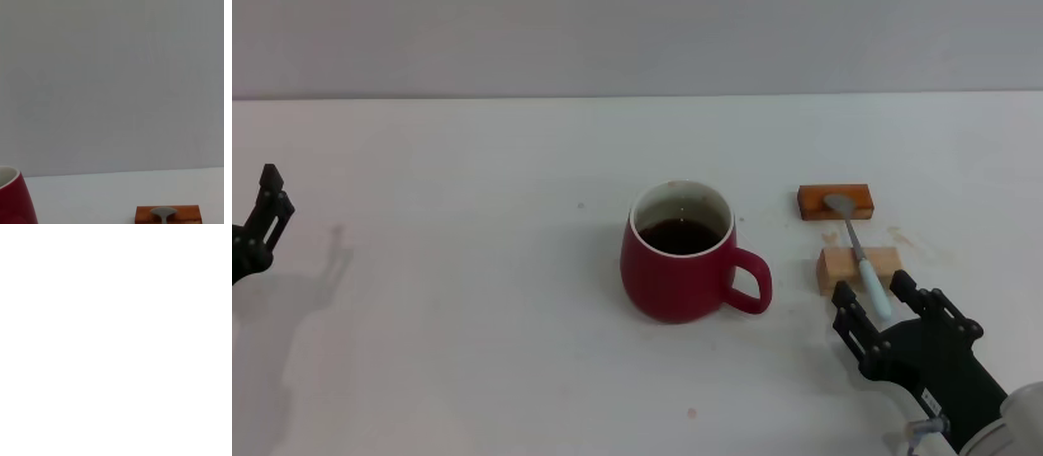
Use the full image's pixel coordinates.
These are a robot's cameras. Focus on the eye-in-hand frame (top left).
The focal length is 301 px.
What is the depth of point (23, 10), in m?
0.428
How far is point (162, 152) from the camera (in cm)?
44.3
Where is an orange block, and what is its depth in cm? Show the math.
Pixel: (168, 220)
Opposite edges: (134, 220), (201, 220)
Size in the image = 201 - 134 = 67 px
Actual size ≈ 6.0 cm
Distance = focal length × actual size / size in the image = 301 × 6.0 / 67 = 27.0 cm
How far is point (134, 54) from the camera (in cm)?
41.3
